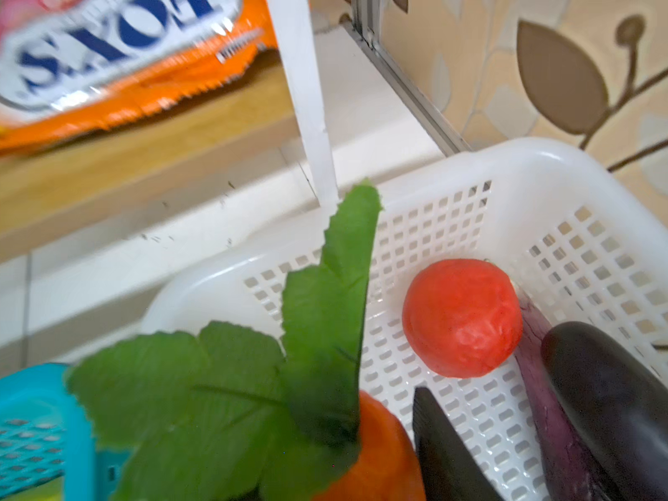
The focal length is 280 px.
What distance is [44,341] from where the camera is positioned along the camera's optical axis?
10.80 inches

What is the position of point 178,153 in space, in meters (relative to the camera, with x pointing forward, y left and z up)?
(0.113, 0.059, 0.035)

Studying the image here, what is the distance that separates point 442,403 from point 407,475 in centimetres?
15.1

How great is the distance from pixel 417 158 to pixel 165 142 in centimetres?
24.9

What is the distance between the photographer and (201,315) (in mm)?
159

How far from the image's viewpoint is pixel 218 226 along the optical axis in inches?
11.73

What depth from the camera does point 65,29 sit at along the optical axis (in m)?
0.112

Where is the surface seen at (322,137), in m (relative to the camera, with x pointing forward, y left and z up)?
(0.122, 0.004, 0.046)

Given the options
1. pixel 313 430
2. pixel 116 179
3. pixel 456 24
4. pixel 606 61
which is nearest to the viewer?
pixel 313 430

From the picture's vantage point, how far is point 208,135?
114 mm

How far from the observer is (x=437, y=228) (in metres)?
0.185

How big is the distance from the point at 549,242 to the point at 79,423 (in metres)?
0.272

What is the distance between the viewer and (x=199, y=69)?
0.115 m

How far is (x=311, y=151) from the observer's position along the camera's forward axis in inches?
4.95

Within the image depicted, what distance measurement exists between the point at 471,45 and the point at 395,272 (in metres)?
0.266

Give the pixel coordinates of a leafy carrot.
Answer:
(385, 459)

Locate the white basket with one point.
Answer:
[598, 182]

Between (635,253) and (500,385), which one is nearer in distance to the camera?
(635,253)

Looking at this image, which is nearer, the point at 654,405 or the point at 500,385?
the point at 654,405
